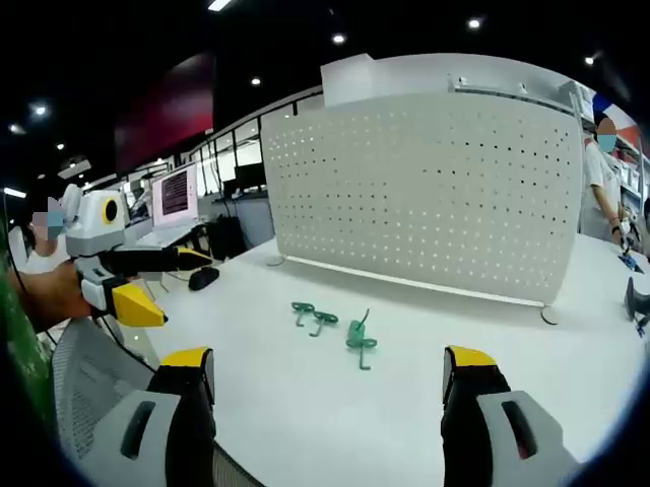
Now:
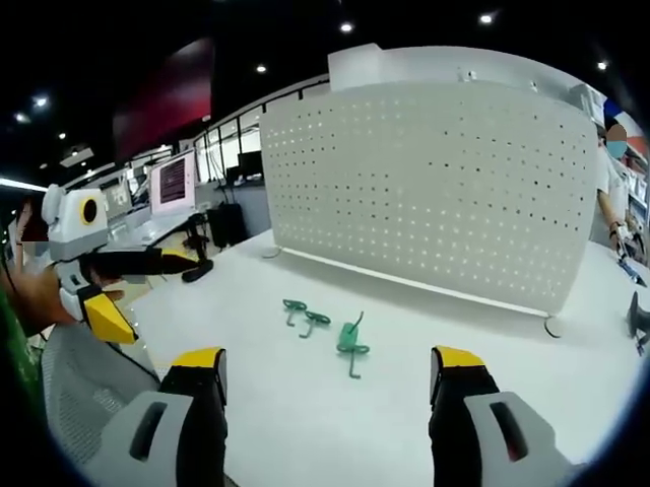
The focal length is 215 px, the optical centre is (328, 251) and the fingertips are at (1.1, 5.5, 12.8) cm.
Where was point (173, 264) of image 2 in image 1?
[189, 261]
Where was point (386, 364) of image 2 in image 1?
[395, 358]
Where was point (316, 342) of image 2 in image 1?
[325, 340]
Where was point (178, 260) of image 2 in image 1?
[194, 257]
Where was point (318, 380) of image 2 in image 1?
[329, 375]
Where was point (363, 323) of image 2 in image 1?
[369, 320]
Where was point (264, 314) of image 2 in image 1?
[272, 316]
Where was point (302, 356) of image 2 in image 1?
[311, 354]
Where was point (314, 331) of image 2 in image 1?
[323, 330]
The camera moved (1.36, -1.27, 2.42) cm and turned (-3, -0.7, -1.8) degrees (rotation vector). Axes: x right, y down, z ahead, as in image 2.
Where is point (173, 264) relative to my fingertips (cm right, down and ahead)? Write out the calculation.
Match in image 1: (189, 261)
Lens distortion: too large to triangulate
Estimated depth ≈ 19.5 cm
Right of the camera ≈ -17.4 cm
Down from the camera ≈ 1.5 cm
Offset = (right, down, depth) - fingertips = (-17.4, 1.5, 19.5) - (1.1, 5.5, 12.8) = (-18.5, -4.0, 6.7) cm
Between the fingers? no
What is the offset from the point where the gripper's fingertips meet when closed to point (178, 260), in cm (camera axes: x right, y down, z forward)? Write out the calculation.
Match in image 1: (194, 257)
Lens distortion: too large to triangulate
Estimated depth ≈ 19.9 cm
Right of the camera ≈ -16.9 cm
Down from the camera ≈ 1.0 cm
Offset = (right, down, depth) - fingertips = (-16.9, 1.0, 19.9) - (1.1, 5.5, 12.8) = (-18.0, -4.5, 7.1) cm
Between the fingers? no
